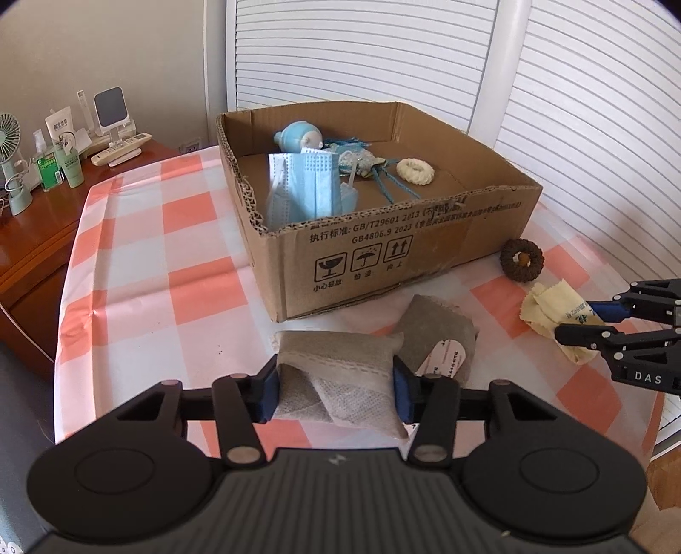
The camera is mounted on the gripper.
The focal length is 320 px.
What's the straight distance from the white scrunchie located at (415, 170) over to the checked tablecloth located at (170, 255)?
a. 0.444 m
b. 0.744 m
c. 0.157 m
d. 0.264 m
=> d
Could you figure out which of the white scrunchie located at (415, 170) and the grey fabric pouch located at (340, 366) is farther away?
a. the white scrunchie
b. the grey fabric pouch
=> a
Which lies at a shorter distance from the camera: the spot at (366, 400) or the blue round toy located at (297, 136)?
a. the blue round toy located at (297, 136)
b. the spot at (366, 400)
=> b
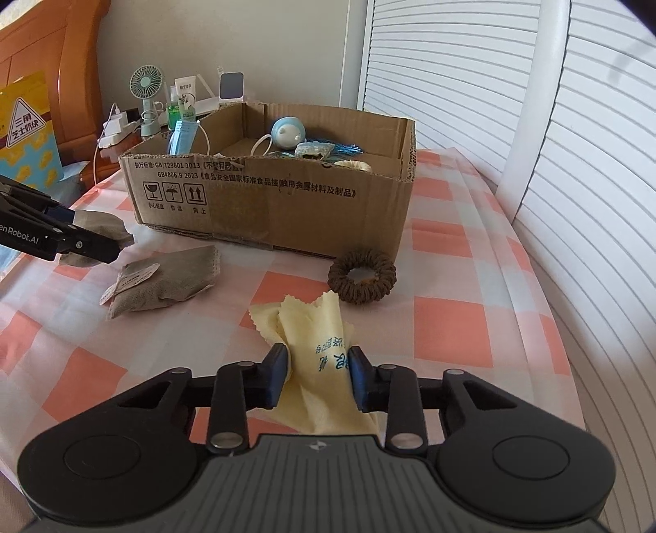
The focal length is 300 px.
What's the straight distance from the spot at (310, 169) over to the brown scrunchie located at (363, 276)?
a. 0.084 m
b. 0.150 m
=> a
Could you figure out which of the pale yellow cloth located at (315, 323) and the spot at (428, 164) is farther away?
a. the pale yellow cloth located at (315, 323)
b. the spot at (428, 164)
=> b
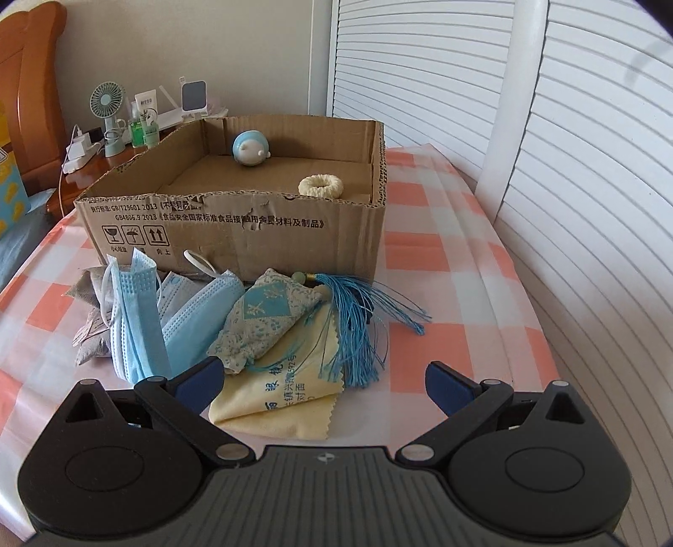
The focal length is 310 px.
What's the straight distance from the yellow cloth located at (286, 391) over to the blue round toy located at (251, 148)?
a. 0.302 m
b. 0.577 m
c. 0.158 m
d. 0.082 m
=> a
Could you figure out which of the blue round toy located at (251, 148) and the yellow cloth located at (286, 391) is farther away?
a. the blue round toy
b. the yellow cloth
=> a
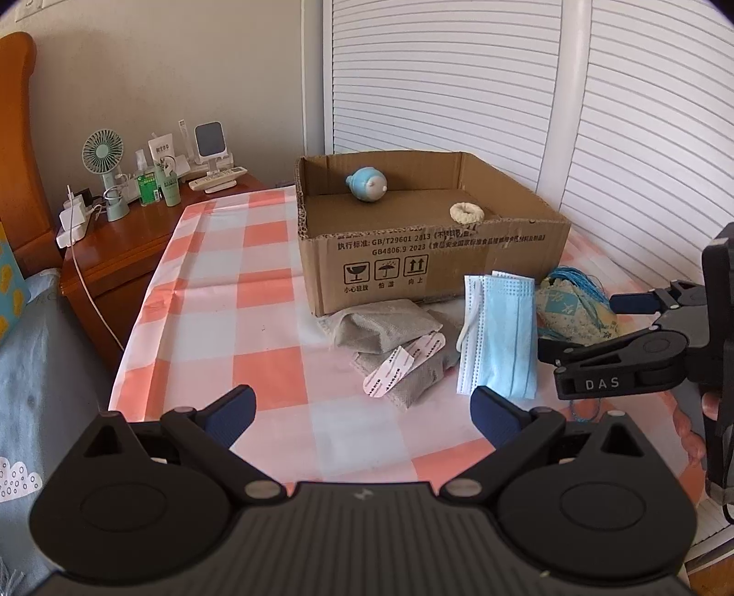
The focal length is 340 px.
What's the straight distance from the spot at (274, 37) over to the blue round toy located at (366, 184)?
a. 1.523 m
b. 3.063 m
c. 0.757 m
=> c
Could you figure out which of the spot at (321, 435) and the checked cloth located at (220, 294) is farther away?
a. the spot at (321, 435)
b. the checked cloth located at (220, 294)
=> b
